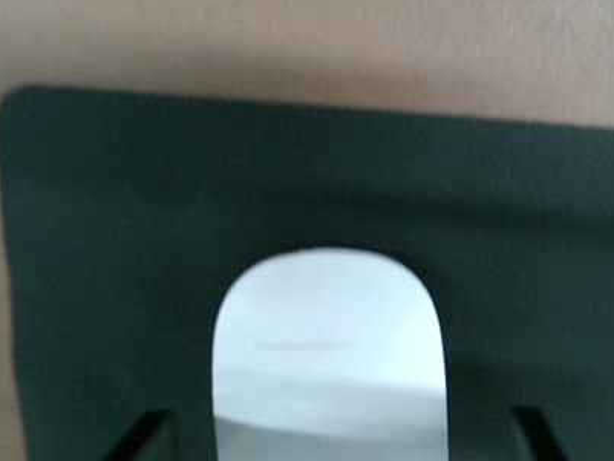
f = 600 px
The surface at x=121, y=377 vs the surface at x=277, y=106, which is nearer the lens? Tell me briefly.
Closer: the surface at x=277, y=106
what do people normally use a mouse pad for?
giving a computer mouse a smooth surface to slide on
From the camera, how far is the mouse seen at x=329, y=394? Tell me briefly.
About 149 millimeters.
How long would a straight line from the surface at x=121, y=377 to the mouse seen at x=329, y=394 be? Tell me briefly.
Around 63 millimeters.
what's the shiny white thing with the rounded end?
it looks like a white computer mouse.
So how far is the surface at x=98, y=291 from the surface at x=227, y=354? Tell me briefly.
Looks like 42 millimeters.
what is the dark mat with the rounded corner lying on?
it's lying on a tan or light brown surface.
